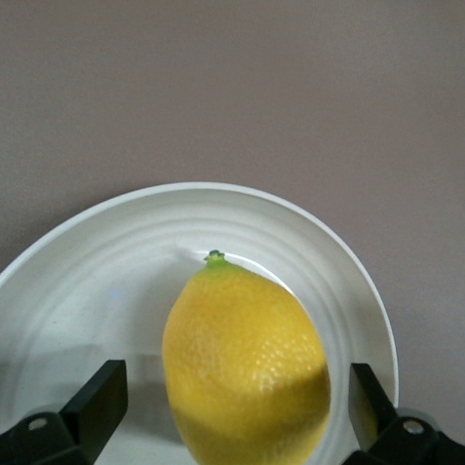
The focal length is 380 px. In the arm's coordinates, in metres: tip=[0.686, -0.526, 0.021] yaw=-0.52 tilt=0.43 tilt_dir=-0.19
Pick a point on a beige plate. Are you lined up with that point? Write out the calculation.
Beige plate: at (74, 283)
Where the gripper would land: (238, 381)
Offset right in the picture: about -0.065 m
Offset up in the picture: about 0.045 m
Picture right, in the arm's axes = (cos(yaw), sin(yaw)) = (cos(-0.52), sin(-0.52)) = (0.868, -0.497)
Picture up, in the arm's axes = (-sin(yaw), cos(yaw)) = (0.497, 0.868)
Move = offset right * picture right + offset up * picture up = -0.065 * (0.868, -0.497) + 0.045 * (0.497, 0.868) = (-0.034, 0.071) m
Goal = tip + move = (0.686, -0.526) + (-0.034, 0.071) = (0.652, -0.455) m
Length of the move = sqrt((-0.034)^2 + 0.071^2) = 0.079 m
Lined up (within 0.02 m)? 0.079 >= 0.02, so no
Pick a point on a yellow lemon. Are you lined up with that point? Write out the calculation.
Yellow lemon: at (245, 361)
Where the gripper would land: (238, 381)
Offset right in the picture: about -0.012 m
Offset up in the picture: about 0.019 m
Picture right, in the arm's axes = (cos(yaw), sin(yaw)) = (cos(-0.52), sin(-0.52)) = (0.868, -0.497)
Picture up, in the arm's axes = (-sin(yaw), cos(yaw)) = (0.497, 0.868)
Move = offset right * picture right + offset up * picture up = -0.012 * (0.868, -0.497) + 0.019 * (0.497, 0.868) = (-0.001, 0.022) m
Goal = tip + move = (0.686, -0.526) + (-0.001, 0.022) = (0.685, -0.504) m
Length of the move = sqrt((-0.001)^2 + 0.022^2) = 0.022 m
Lined up (within 0.02 m)? 0.022 >= 0.02, so no
